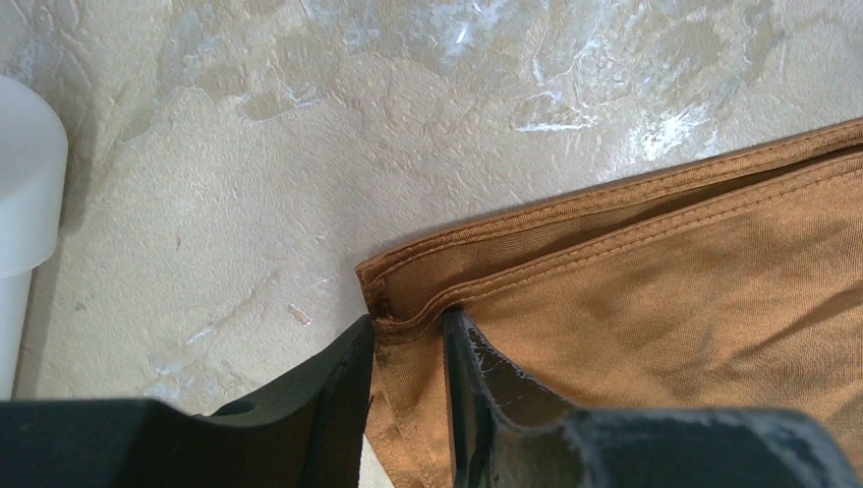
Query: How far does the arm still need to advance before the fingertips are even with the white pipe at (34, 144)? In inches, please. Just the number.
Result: 0.4
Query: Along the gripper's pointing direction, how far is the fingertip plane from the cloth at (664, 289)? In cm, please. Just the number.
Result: 0.9
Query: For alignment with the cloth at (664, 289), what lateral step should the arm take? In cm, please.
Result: right by 8.6
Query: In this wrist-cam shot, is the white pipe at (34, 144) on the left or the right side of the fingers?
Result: left
